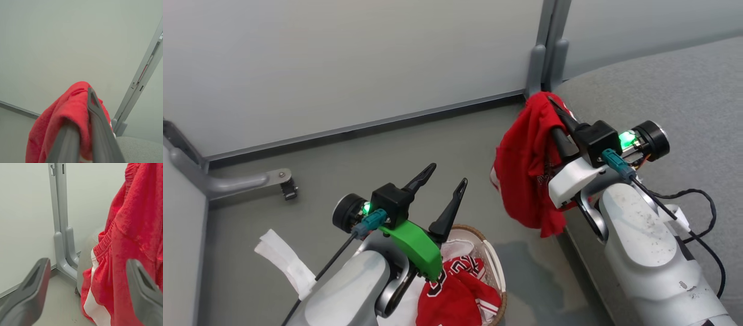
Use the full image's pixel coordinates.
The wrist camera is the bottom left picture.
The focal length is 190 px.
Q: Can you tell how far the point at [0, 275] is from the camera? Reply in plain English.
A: The distance between the camera and the point at [0, 275] comes out to 70cm.
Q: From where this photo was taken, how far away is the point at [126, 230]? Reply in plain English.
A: The distance between the lens and the point at [126, 230] is 18cm.
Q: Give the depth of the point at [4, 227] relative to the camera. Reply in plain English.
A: Along the camera's viewing axis, the point at [4, 227] is 65cm out.
